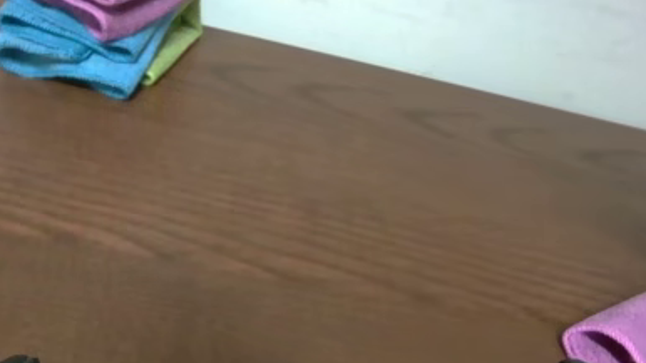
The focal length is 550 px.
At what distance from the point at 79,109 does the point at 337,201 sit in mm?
210

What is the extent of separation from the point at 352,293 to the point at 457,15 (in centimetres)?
40.5

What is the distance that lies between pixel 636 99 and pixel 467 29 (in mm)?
238

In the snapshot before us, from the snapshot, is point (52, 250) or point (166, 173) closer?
point (52, 250)

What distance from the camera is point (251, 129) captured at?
451mm

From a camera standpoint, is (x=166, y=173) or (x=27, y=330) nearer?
(x=27, y=330)

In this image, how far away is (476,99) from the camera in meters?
0.62

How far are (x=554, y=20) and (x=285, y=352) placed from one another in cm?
51.8

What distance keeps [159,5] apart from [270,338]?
0.30m

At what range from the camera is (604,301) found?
0.40m

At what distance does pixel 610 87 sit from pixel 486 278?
0.42 metres

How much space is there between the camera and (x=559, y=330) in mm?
360

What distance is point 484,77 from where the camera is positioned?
661 mm

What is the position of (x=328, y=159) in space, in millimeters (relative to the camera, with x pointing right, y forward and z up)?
(4, 447, 18)

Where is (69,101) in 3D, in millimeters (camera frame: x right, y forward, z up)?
(-198, 414, 63)

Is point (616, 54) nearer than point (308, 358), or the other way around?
point (308, 358)

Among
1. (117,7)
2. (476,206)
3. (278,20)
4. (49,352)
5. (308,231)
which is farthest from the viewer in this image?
(278,20)

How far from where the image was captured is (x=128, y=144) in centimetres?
39.2

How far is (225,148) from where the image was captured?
1.381ft

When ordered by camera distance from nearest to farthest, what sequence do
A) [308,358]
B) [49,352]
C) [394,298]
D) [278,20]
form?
[49,352] → [308,358] → [394,298] → [278,20]

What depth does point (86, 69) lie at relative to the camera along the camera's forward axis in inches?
16.51

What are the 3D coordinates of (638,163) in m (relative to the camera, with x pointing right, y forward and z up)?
(0.338, 0.602, 0.020)

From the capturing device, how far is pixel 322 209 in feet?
1.29
